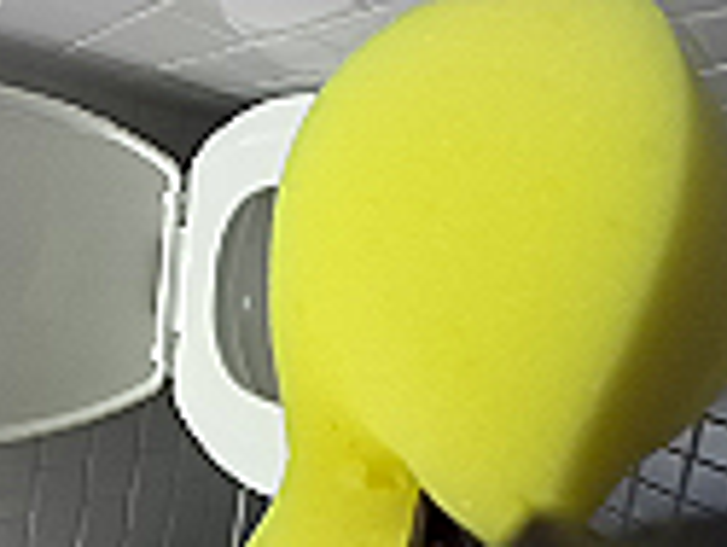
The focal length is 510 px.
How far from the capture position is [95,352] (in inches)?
23.58

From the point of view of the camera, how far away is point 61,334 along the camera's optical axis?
0.581 metres

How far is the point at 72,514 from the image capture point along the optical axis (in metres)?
0.847

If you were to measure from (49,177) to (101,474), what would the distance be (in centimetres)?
54.0

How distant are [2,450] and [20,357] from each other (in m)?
0.312

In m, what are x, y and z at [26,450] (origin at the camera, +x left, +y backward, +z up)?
(0.511, -0.782, -0.269)

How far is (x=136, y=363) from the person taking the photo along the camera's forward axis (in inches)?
24.40

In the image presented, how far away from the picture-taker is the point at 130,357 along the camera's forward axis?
618 mm

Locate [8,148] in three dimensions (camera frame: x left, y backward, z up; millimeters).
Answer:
(374, -549, 132)

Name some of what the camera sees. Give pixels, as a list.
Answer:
- sponge (520, 264)

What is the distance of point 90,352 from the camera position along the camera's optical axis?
1.955 feet

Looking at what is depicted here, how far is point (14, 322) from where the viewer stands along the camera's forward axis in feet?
1.825

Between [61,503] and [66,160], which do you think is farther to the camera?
[61,503]

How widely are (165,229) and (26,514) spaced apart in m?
0.534

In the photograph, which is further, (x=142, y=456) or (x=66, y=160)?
(x=142, y=456)

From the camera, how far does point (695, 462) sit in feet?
1.908

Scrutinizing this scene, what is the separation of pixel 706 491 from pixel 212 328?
599 millimetres

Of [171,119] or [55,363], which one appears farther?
[171,119]
